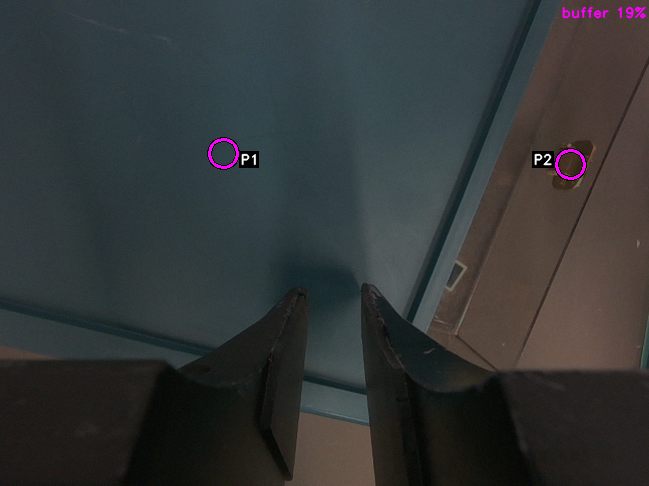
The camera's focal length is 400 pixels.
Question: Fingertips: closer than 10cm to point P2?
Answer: nope

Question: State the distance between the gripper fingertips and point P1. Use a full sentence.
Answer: Point P1 is located 6cm from the end effector's fingertips.

